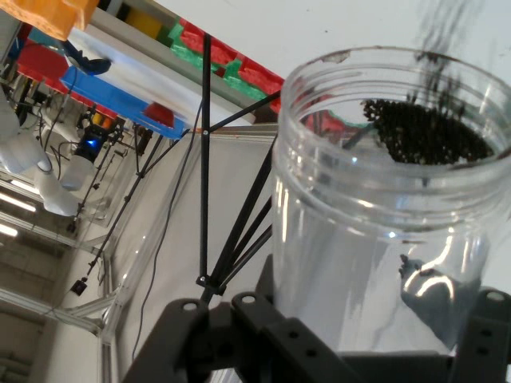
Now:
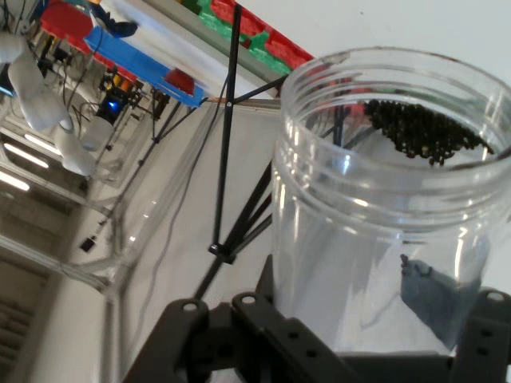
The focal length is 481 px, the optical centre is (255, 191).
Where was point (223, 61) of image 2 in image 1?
[198, 91]
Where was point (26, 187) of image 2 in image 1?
[15, 233]
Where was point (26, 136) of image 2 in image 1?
[13, 181]
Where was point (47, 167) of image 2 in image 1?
[34, 210]
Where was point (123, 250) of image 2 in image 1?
[115, 289]
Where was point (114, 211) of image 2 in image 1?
[104, 251]
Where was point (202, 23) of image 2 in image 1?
[174, 55]
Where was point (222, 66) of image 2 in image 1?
[198, 96]
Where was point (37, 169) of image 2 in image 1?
[24, 214]
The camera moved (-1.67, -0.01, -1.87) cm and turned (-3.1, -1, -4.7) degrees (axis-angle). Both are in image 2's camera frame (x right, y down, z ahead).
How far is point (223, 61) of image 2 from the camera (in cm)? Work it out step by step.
Match in image 1: (198, 91)
Lens distortion: small
Corrected for the turn = (198, 91) rotated by (3.1, 1, 4.7) degrees = (215, 60)
Shift in x = 215 - 223 = -8 px, too small to triangulate
Depth by eye ≈ 132.8 cm
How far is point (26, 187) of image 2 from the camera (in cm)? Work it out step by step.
Match in image 1: (15, 233)
Lens distortion: small
Corrected for the turn = (15, 233) rotated by (3.1, 1, 4.7) degrees = (24, 187)
Shift in x = 24 - 26 = -2 px, too small to triangulate
Depth by eye ≈ 498.1 cm
